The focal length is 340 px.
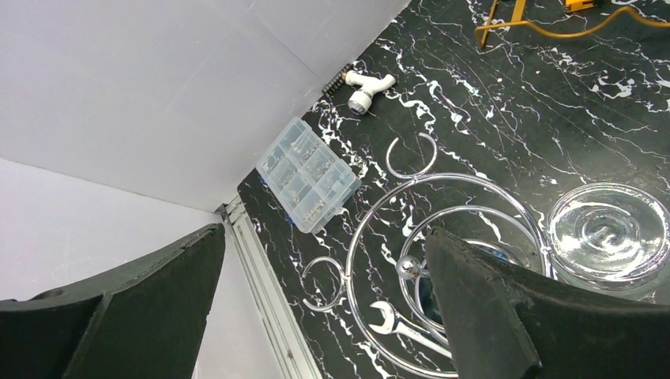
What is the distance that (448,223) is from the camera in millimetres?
491

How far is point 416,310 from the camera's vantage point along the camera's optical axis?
1.572ft

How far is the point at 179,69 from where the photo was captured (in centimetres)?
54.5

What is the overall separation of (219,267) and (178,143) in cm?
56.0

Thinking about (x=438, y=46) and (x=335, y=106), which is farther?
(x=335, y=106)

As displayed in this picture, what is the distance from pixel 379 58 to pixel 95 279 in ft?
2.104

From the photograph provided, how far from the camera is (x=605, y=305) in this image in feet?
0.215

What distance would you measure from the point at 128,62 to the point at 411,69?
1.489 feet

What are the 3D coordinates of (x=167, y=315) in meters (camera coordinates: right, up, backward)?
(-0.047, -0.036, -0.098)

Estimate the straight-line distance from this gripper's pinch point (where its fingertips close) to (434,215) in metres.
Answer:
0.390

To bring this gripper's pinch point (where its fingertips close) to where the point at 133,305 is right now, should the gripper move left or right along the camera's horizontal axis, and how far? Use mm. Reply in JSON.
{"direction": "left", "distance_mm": 44}

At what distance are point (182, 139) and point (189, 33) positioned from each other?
198mm

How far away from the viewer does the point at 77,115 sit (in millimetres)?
523

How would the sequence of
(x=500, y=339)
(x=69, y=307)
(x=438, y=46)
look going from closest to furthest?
(x=69, y=307), (x=500, y=339), (x=438, y=46)

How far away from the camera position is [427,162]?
53.4 centimetres

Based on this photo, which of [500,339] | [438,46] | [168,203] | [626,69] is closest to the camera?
[500,339]

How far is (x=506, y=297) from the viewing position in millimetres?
82

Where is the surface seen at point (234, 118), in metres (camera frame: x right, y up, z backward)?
(-0.181, 0.142, -0.655)

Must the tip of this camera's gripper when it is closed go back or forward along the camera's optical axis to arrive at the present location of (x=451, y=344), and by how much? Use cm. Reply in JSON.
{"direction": "back", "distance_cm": 3.0}

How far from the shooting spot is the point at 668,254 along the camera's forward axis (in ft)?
0.558

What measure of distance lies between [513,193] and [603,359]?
0.445 meters

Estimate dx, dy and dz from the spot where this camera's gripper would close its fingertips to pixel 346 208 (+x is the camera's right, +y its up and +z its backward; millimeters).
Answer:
(33, -10, -446)

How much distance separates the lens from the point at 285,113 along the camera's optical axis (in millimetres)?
701

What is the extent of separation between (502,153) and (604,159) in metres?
0.113

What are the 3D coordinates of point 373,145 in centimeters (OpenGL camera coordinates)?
(7.8, 8.3, -59.9)

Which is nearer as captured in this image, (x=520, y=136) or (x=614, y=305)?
(x=614, y=305)
